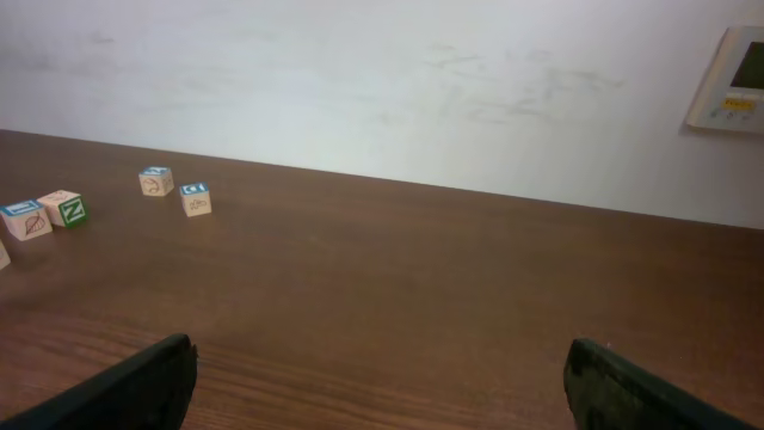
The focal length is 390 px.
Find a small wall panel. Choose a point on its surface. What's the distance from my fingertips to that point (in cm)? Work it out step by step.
Where the fingertips would meet: at (377, 356), depth ≈ 9.5 cm
Small wall panel: at (729, 81), depth ≈ 49.2 cm
Ahead = object depth - fingertip depth = 49.2 - 9.5 = 39.7 cm
Right of the fingertips ≈ 45.0 cm
Down from the fingertips ≈ -20.4 cm
Total distance = sqrt(ahead^2 + right^2 + down^2) = sqrt(39.7^2 + 45.0^2 + (-20.4)^2) = 63.4 cm
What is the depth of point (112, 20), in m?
0.590
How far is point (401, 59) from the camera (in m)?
0.551
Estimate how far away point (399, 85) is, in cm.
56.9
